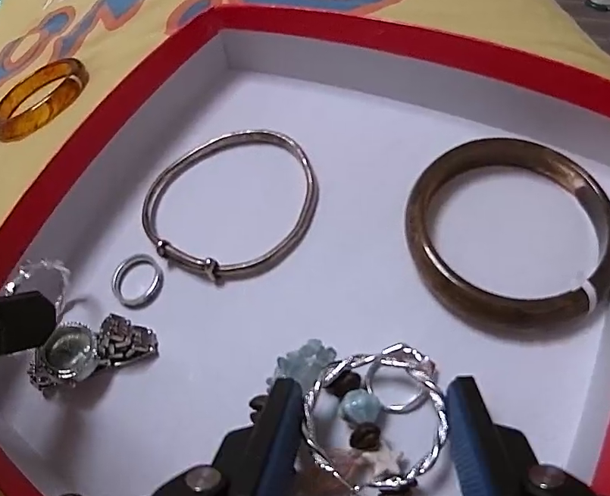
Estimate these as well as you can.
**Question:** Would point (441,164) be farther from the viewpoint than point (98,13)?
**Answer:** no

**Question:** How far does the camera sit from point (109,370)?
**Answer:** approximately 150 mm

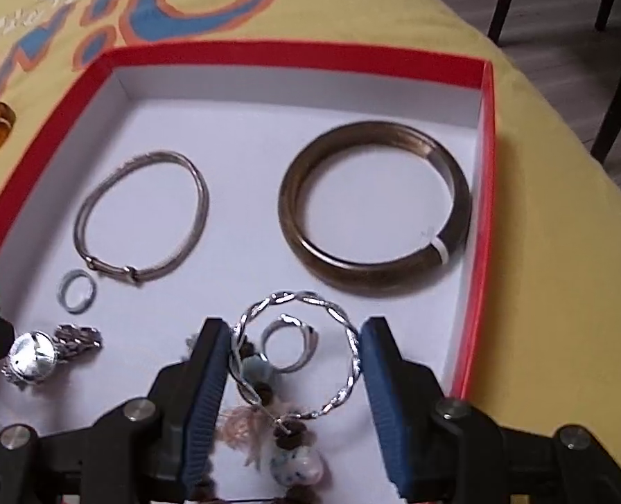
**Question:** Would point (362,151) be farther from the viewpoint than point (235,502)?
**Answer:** yes

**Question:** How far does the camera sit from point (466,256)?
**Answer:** approximately 146 mm

